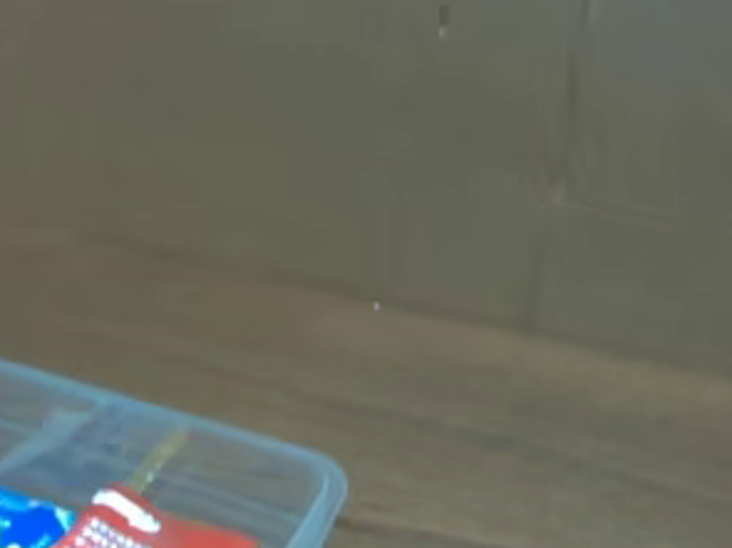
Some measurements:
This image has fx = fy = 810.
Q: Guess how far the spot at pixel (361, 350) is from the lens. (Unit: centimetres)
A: 61.3 cm.
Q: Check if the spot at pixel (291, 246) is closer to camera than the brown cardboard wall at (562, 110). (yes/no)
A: No.
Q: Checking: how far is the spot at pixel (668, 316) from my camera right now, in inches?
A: 24.3 in.
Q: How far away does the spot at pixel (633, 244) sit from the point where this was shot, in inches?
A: 24.0 in.
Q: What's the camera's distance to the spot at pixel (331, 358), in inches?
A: 23.5 in.
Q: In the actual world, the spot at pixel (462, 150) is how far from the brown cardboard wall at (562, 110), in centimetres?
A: 8.0 cm.
